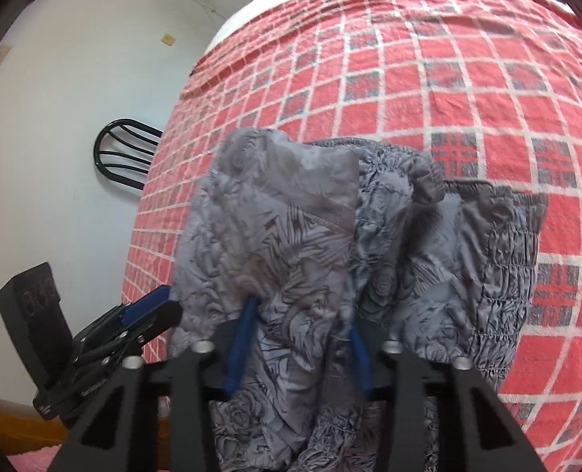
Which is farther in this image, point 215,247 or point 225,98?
point 225,98

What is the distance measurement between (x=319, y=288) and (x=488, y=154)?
173mm

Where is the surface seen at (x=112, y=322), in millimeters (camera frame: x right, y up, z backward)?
(-170, -80, -172)

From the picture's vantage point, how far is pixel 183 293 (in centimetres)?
16.0

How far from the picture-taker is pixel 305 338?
0.101 metres

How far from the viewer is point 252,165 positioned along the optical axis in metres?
0.127

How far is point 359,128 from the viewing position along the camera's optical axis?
8.57 inches

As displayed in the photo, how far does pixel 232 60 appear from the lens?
472 mm

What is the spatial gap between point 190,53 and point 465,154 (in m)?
1.748

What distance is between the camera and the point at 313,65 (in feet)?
0.933

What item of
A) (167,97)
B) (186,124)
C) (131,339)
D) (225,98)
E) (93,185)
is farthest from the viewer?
(167,97)

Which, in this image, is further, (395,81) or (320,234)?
(395,81)

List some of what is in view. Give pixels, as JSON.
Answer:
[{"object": "shirred waistband", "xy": [505, 276]}]

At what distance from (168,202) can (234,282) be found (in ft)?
1.389

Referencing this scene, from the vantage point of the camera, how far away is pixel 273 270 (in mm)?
114

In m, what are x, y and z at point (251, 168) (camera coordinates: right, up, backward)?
(-0.022, 0.037, -0.127)

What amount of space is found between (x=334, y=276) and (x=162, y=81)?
5.206 feet

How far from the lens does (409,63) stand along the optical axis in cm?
19.3
